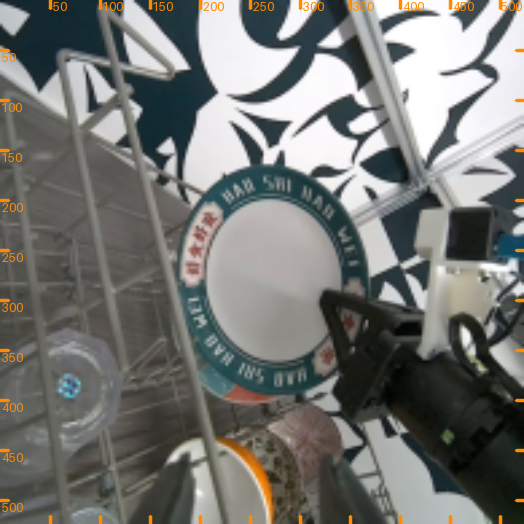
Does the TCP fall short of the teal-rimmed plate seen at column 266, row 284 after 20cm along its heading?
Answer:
Yes.
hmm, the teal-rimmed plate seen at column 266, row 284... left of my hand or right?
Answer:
Right.
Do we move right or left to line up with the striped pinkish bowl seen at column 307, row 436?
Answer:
Right.
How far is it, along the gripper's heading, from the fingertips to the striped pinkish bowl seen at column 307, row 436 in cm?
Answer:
27.5cm.
